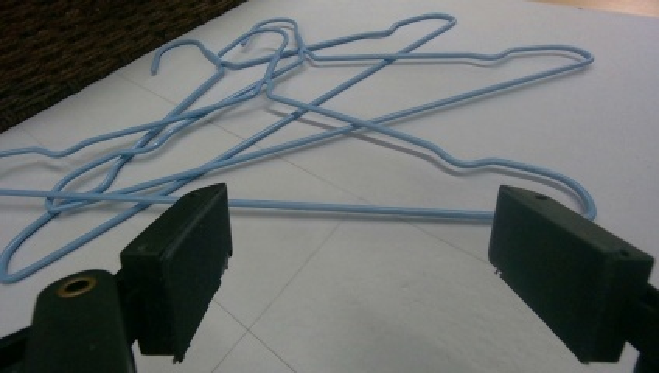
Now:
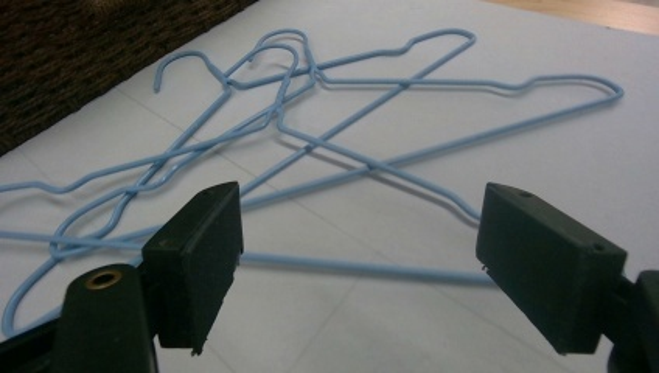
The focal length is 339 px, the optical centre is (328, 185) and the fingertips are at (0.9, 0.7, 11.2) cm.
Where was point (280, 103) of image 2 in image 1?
[269, 76]
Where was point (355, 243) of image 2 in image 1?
[338, 190]
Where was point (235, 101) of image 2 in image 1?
[228, 79]
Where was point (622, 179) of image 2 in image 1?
[593, 130]
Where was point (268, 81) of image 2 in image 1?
[260, 61]
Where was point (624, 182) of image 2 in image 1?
[595, 132]
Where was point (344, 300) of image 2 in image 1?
[326, 240]
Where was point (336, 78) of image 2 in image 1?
[324, 55]
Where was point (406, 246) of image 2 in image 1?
[388, 191]
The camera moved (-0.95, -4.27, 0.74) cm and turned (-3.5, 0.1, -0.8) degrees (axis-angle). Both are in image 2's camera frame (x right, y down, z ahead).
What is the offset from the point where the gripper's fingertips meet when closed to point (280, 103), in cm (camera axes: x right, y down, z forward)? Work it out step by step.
Match in image 1: (269, 76)
Lens distortion: small
Corrected for the turn = (269, 76) rotated by (3.5, -0.1, 0.8) degrees = (269, 52)
Disparity in y = 52 - 103 = -51 px
Pixels from centre = 52 - 185 = -133 px
Depth = (focal length * move down - pixels from centre * move ahead) / disparity = (339 * (-4.27) - (-133) * 0.74) / (-51) = (-1447.53 - (-98.42)) / (-51) = -1349.11 / (-51) = 26.5 cm
Right of the camera = (x - centre x) * depth / focal length = (280 - 328) * 26.5 / 339 = -3.8 cm
Down from the camera = (y - centre y) * depth / focal length = (103 - 185) * 26.5 / 339 = -6.4 cm
From the fingertips = (right, down, depth) - fingertips = (-3.8, -6.4, 26.5) - (0.9, 0.7, 11.2) = (-4.7, -7.1, 15.3) cm
Between the fingers? no
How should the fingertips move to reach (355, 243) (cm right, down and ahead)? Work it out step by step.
Match in image 1: (338, 190)
Lens distortion: small
Corrected for the turn = (338, 190) rotated by (3.5, -0.1, 0.8) degrees = (337, 169)
Disparity in y = 169 - 243 = -74 px
Pixels from centre = 169 - 185 = -16 px
Depth = (focal length * move down - pixels from centre * move ahead) / disparity = (339 * (-4.27) - (-16) * 0.74) / (-74) = (-1447.53 - (-11.84)) / (-74) = -1435.69 / (-74) = 19.4 cm
Right of the camera = (x - centre x) * depth / focal length = (355 - 328) * 19.4 / 339 = 1.5 cm
Down from the camera = (y - centre y) * depth / focal length = (243 - 185) * 19.4 / 339 = 3.3 cm
From the fingertips = (right, down, depth) - fingertips = (1.5, 3.3, 19.4) - (0.9, 0.7, 11.2) = (0.6, 2.6, 8.2) cm
Between the fingers? no
